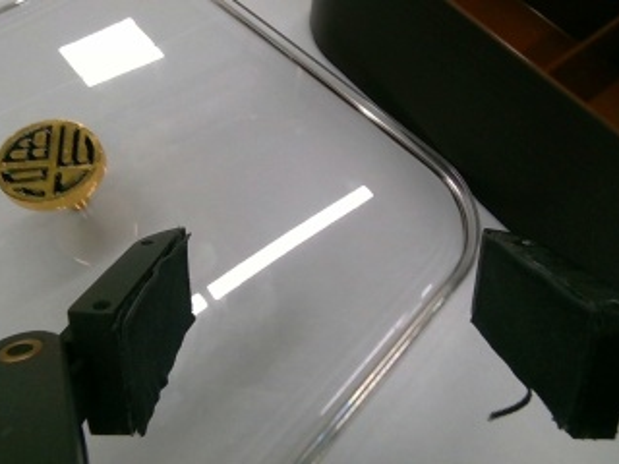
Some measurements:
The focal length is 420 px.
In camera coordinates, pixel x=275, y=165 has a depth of 18.5 cm.
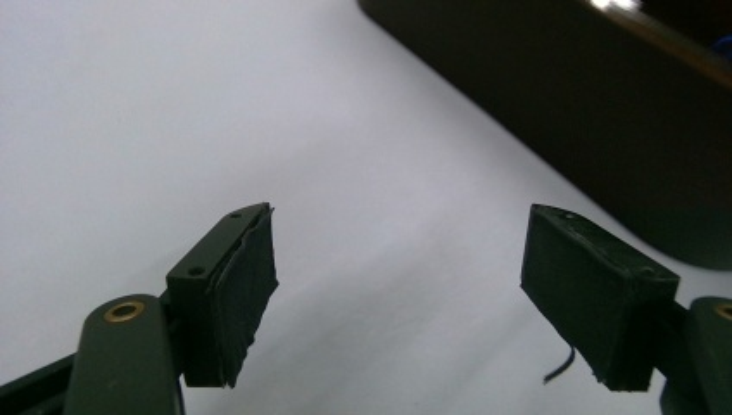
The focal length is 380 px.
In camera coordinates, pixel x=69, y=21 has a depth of 20.2 cm.
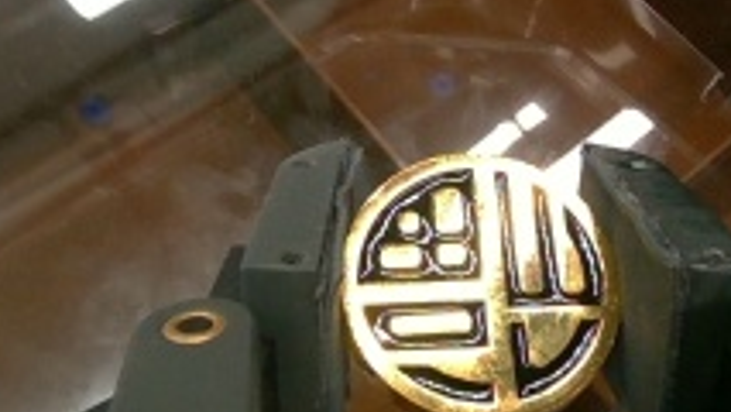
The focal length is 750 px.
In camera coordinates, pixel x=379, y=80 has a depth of 22.1 cm.
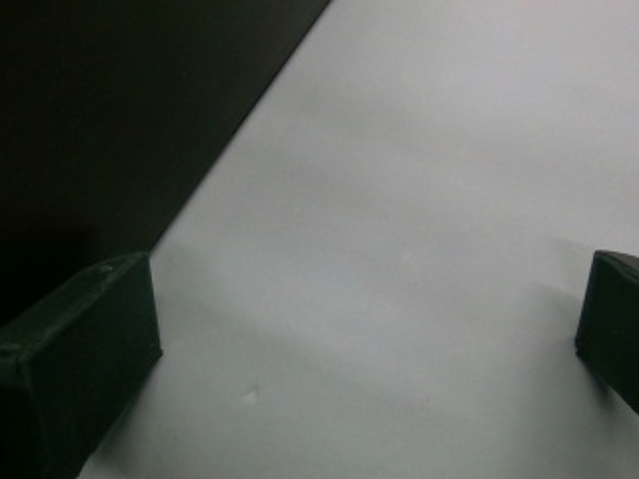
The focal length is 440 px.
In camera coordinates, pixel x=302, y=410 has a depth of 11.1 cm.
